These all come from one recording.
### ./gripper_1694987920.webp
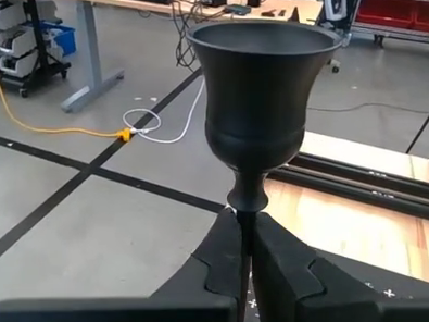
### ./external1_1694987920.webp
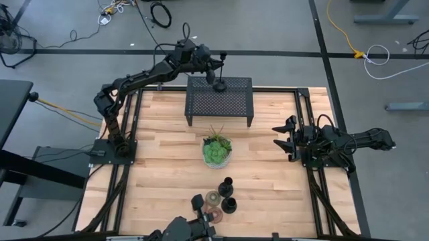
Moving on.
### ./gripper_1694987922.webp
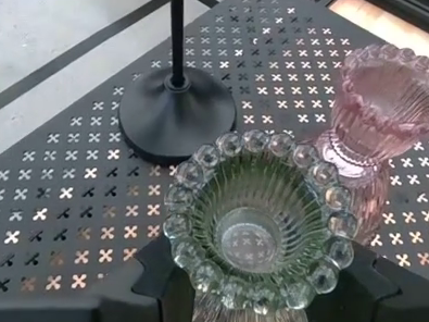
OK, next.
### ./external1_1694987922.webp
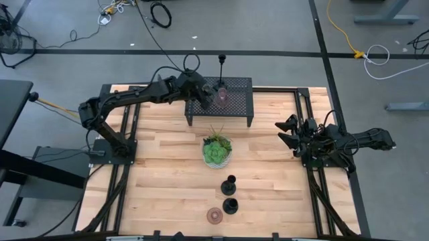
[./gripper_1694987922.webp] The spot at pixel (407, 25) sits 49 cm from the camera.
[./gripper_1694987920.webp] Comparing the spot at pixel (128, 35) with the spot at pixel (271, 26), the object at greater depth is the spot at pixel (128, 35).
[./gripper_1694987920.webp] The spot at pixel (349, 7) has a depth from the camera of 339 cm.
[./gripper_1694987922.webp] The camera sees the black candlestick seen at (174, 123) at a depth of 19 cm.
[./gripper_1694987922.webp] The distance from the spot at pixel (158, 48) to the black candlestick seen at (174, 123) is 8 cm.
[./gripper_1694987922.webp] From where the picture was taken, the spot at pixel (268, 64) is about 24 cm away.
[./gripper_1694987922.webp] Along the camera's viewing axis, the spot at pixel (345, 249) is 7 cm out.
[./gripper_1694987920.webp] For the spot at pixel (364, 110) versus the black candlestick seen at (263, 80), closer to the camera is the black candlestick seen at (263, 80).
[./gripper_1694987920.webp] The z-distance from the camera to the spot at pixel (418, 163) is 65 cm.
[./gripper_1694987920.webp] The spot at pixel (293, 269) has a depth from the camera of 7 cm.
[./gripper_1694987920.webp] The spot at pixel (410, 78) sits 344 cm from the camera.
